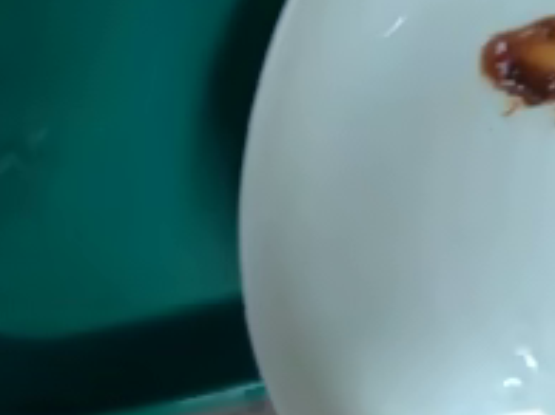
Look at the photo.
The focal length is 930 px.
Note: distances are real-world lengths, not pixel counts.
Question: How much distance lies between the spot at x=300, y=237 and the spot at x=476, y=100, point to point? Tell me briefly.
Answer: Around 0.040 meters, point to point.

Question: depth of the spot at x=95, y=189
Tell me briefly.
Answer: Somewhere near 0.173 meters.

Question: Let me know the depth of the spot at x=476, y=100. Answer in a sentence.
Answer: I'd say 0.166 meters.

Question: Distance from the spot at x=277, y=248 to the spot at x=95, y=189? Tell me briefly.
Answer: Somewhere around 0.036 meters.

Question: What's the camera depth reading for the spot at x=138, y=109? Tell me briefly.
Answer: 0.168 meters.

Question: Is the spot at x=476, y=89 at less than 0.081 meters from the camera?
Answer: no

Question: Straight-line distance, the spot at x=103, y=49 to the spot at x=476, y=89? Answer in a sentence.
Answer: It comes to 0.065 meters.

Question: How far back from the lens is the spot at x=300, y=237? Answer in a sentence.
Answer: That's 0.166 meters.

